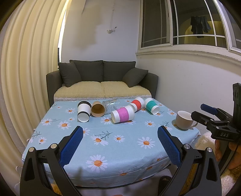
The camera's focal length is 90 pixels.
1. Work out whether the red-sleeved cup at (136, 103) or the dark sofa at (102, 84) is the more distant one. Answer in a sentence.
I'd go with the dark sofa.
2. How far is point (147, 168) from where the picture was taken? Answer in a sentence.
The camera is 26.4 cm from point (147, 168).
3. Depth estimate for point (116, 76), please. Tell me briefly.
Looks like 143.3 cm.
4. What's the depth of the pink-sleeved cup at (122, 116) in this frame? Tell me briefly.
39.9 cm or so.
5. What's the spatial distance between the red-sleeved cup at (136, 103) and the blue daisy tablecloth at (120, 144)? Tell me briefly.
Straight line: 27.1 cm.
